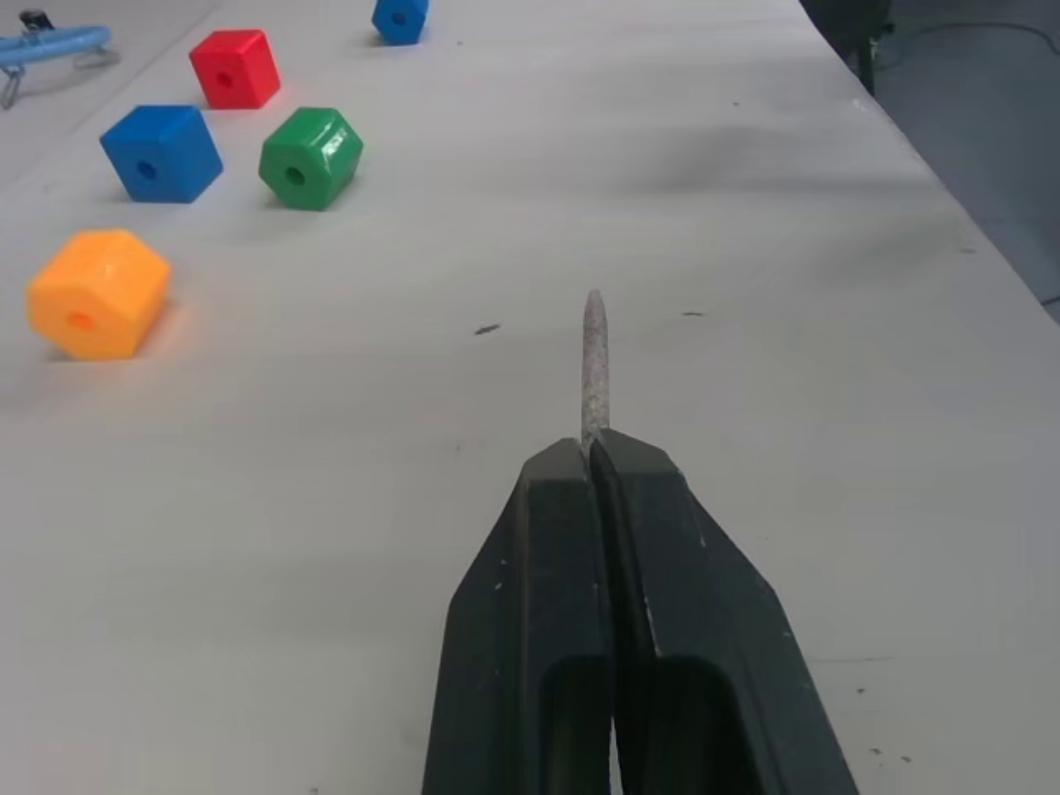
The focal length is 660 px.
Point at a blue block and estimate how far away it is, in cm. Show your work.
Location: (163, 156)
Edge pixels: (138, 106), (190, 200)
Span in pixels = sqrt((190 - 138)^2 + (200 - 106)^2) = 107 px
Actual span ≈ 4.4 cm
Depth = focal length * actual span / span in pixels = 660 * 4.4 / 107 = 27.1 cm
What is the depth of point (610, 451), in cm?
8.4
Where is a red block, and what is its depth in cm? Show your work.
Location: (234, 62)
Edge pixels: (201, 81), (272, 57)
Span in pixels = sqrt((272 - 201)^2 + (81 - 57)^2) = 75 px
Actual span ≈ 3.7 cm
Depth = focal length * actual span / span in pixels = 660 * 3.7 / 75 = 32.6 cm
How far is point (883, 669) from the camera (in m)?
0.124
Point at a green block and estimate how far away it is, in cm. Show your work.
Location: (310, 156)
Edge pixels: (275, 192), (347, 124)
Span in pixels = sqrt((347 - 275)^2 + (192 - 124)^2) = 99 px
Actual span ≈ 3.9 cm
Depth = focal length * actual span / span in pixels = 660 * 3.9 / 99 = 26.0 cm
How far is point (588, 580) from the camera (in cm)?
6.4
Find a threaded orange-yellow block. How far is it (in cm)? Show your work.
Location: (96, 297)
Edge pixels: (59, 348), (139, 240)
Span in pixels = sqrt((139 - 59)^2 + (348 - 240)^2) = 134 px
Actual span ≈ 4.1 cm
Depth = focal length * actual span / span in pixels = 660 * 4.1 / 134 = 20.2 cm
